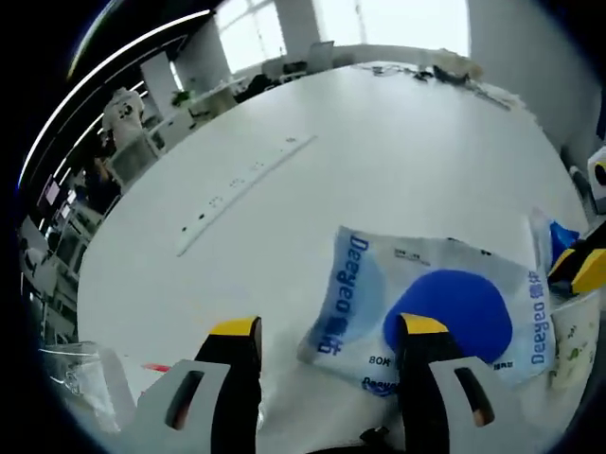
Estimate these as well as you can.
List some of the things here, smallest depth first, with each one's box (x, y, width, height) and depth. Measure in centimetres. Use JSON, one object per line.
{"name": "blue white tissue pack", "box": [297, 227, 258, 169], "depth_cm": 15.0}
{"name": "green potted plant", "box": [171, 90, 20, 18], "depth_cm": 195.3}

